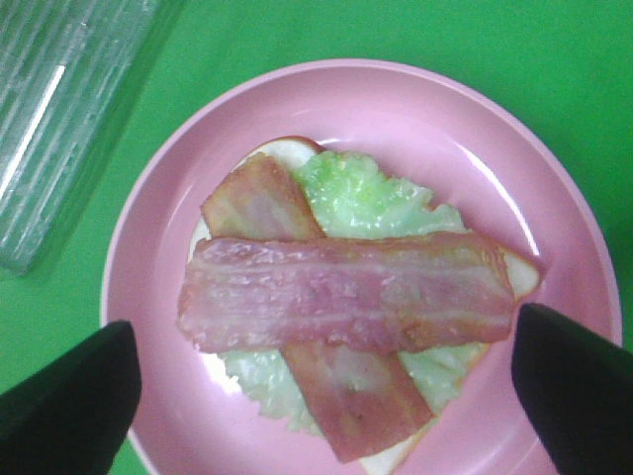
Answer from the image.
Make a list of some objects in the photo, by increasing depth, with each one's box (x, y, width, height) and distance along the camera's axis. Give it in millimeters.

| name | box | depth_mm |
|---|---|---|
| bacon slice | [180, 232, 335, 120] | 189 |
| bacon slice | [203, 155, 229, 307] | 192 |
| pink plate | [101, 59, 520, 416] | 208 |
| white bread slice | [190, 136, 350, 339] | 210 |
| clear plastic container | [0, 0, 183, 273] | 268 |

